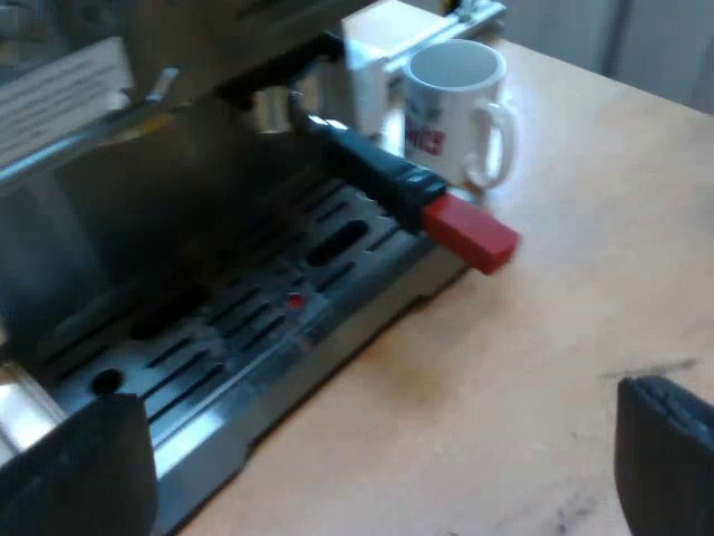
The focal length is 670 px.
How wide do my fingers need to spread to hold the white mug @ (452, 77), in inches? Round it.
3 in, roughly.
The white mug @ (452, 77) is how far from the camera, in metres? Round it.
About 0.59 m from the camera.
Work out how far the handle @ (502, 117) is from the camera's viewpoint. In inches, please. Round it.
It's about 21 in away.
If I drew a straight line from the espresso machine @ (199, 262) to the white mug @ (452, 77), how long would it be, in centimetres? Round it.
Best guess: 28 cm.
